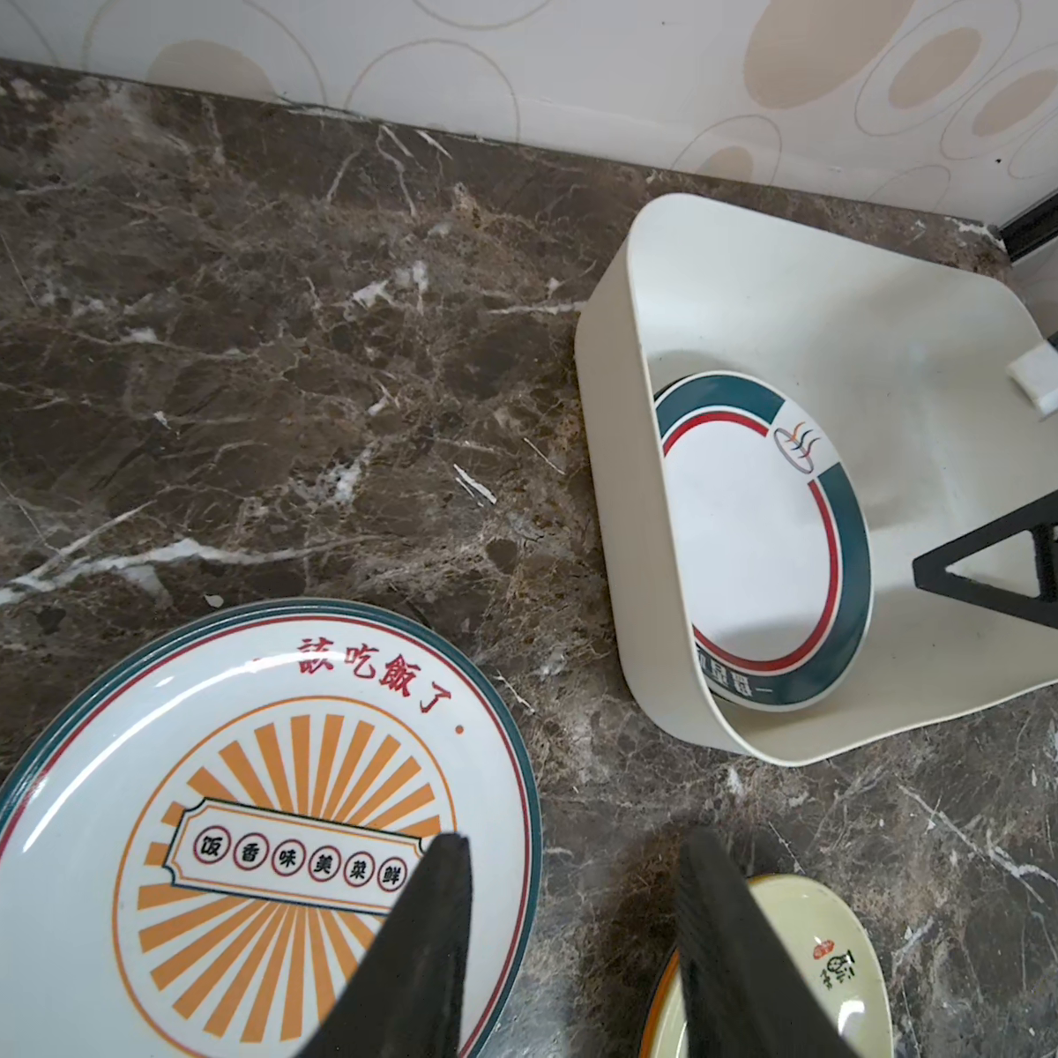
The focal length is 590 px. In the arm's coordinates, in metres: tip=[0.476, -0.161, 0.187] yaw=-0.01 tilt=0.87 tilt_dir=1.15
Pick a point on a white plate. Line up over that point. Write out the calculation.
White plate: at (207, 828)
Spot straight below the gripper: (388, 789)
Gap right in the picture: about -0.061 m
Gap up in the picture: about -0.011 m
Picture right, in the arm's axes = (cos(yaw), sin(yaw)) = (cos(-0.01), sin(-0.01)) = (1.000, -0.010)
Picture up, in the arm's axes = (-sin(yaw), cos(yaw)) = (0.010, 1.000)
Move = gap right * picture right + gap up * picture up = -0.061 * (1.000, -0.010) + (-0.011) * (0.010, 1.000) = (-0.061, -0.010) m
Goal = tip + move = (0.476, -0.161) + (-0.061, -0.010) = (0.415, -0.171) m
Length of the move = sqrt((-0.061)^2 + (-0.010)^2) = 0.062 m
Lined up before moving (within 0.02 m)? 0.062 >= 0.02, so no
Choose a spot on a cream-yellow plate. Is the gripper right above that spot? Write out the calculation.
Cream-yellow plate: at (813, 920)
Spot straight below the gripper: (388, 789)
Gap right in the picture: about 0.210 m
Gap up in the picture: about -0.065 m
Picture right, in the arm's axes = (cos(yaw), sin(yaw)) = (cos(-0.01), sin(-0.01)) = (1.000, -0.010)
Picture up, in the arm's axes = (-sin(yaw), cos(yaw)) = (0.010, 1.000)
Move = gap right * picture right + gap up * picture up = 0.210 * (1.000, -0.010) + (-0.065) * (0.010, 1.000) = (0.209, -0.067) m
Goal = tip + move = (0.476, -0.161) + (0.209, -0.067) = (0.685, -0.228) m
Length of the move = sqrt(0.209^2 + (-0.067)^2) = 0.219 m
Lined up (within 0.02 m)? 0.219 >= 0.02, so no
